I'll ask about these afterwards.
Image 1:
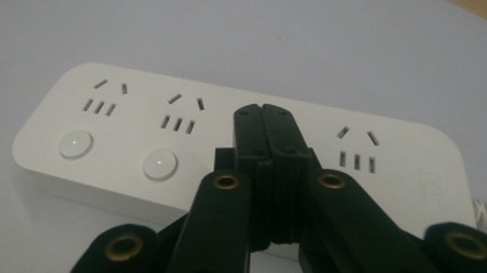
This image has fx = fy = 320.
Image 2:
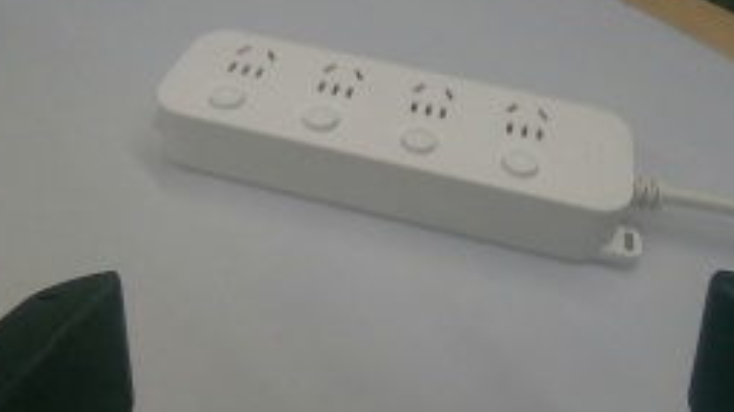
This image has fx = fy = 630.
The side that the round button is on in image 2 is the right.
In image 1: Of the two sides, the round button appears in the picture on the left.
